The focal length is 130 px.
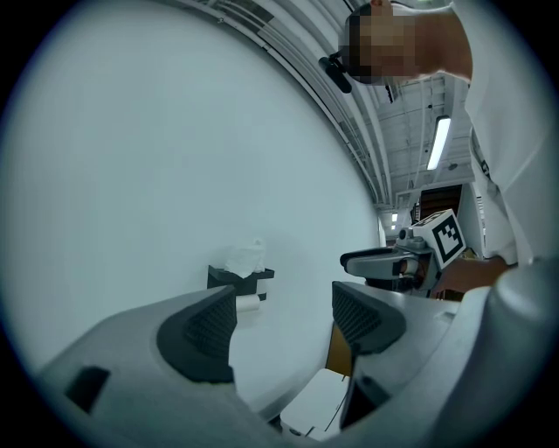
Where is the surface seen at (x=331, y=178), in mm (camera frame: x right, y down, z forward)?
(429, -386, 1050)

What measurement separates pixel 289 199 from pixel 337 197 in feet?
2.240

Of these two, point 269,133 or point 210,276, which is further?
point 269,133

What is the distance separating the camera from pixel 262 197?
1.632 feet

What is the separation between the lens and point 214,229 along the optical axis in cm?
35.6

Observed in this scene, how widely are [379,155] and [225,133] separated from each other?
244.8cm

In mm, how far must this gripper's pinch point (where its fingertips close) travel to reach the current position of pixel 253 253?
234

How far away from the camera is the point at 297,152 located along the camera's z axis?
71.5cm

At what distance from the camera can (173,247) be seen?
0.271 m

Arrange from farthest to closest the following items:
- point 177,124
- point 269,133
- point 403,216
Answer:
point 403,216, point 269,133, point 177,124

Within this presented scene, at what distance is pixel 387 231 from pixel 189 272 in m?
8.724

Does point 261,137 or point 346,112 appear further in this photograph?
point 346,112

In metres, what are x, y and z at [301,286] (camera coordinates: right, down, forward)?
(0.104, 0.317, 0.620)

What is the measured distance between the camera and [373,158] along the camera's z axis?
5.345ft

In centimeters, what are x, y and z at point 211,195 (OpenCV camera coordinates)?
(-20.4, -8.2, 35.8)

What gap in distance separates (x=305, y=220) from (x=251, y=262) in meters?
0.441

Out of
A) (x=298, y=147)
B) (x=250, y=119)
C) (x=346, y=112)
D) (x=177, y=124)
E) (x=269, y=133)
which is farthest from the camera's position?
(x=346, y=112)

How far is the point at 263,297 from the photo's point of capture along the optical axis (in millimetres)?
362

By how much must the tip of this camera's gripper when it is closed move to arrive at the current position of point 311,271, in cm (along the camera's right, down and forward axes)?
(15.8, 21.2, 58.0)

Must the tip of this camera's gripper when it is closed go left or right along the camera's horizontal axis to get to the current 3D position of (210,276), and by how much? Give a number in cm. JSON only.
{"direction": "left", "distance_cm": 20.5}

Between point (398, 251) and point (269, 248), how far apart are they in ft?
1.332

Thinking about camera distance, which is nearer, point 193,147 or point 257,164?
point 193,147

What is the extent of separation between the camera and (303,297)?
2.040ft

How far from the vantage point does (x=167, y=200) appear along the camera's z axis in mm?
269

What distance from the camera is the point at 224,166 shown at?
39.3cm

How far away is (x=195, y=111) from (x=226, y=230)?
41.9cm

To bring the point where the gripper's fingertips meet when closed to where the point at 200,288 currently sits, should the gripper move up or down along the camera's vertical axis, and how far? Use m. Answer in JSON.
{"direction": "down", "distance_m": 0.124}
